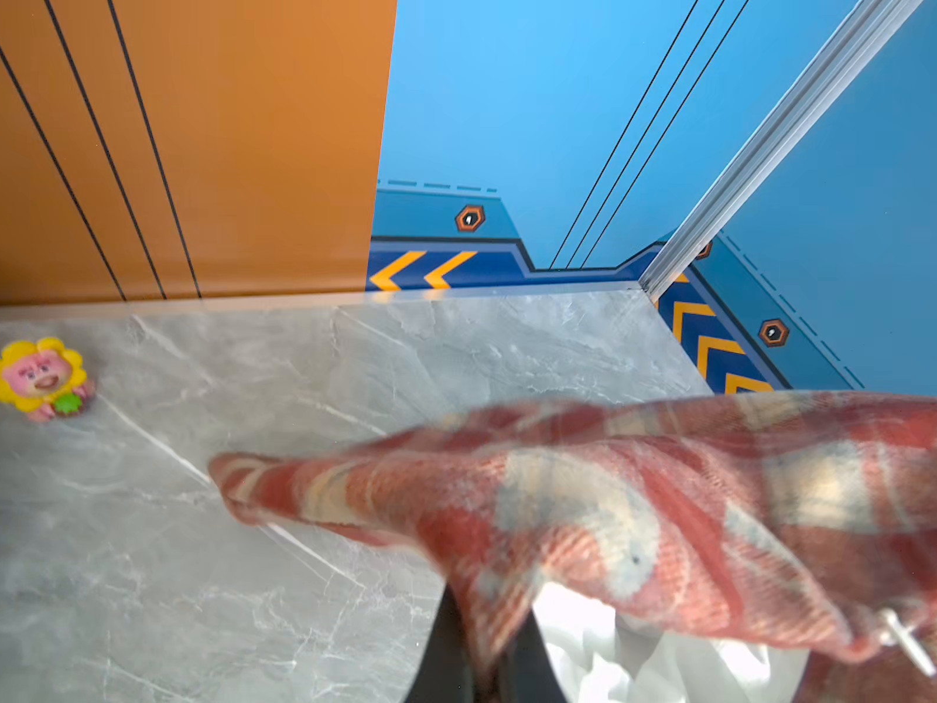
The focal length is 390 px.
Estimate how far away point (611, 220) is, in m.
0.664
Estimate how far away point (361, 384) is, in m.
0.477
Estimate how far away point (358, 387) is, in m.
0.474
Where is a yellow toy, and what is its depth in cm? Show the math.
Pixel: (40, 379)
Edges: (31, 342), (48, 421)
Span in the image = sqrt((48 - 31)**2 + (421 - 342)**2) = 81 px
Physical span ~ 6.6 cm
Depth = focal length * physical span / span in the image = 390 * 6.6 / 81 = 31.8 cm
